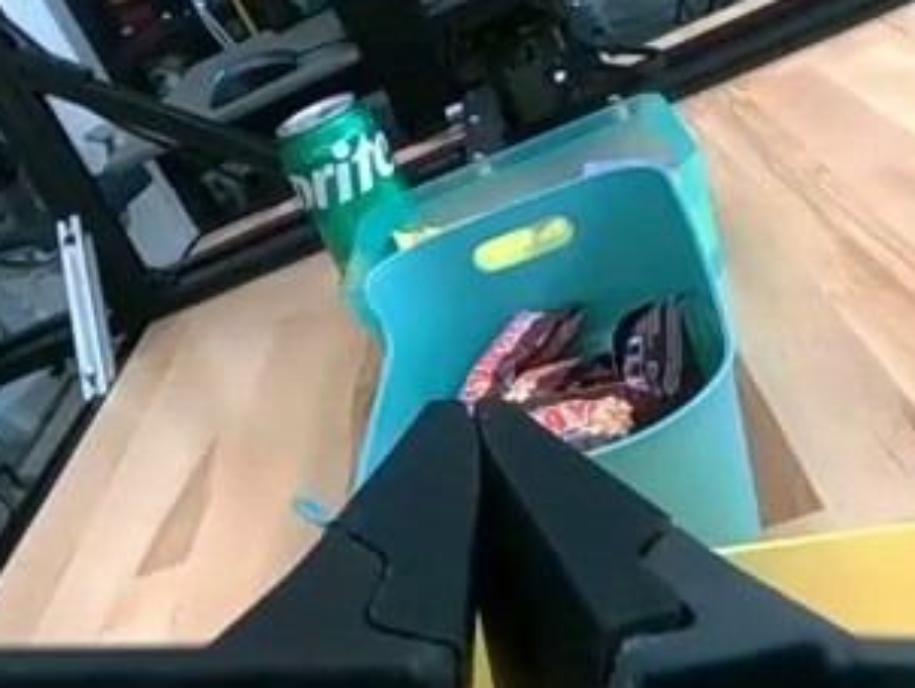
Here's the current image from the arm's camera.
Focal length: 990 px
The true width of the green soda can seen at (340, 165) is 6.2 cm.
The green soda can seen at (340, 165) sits 60.0 cm from the camera.
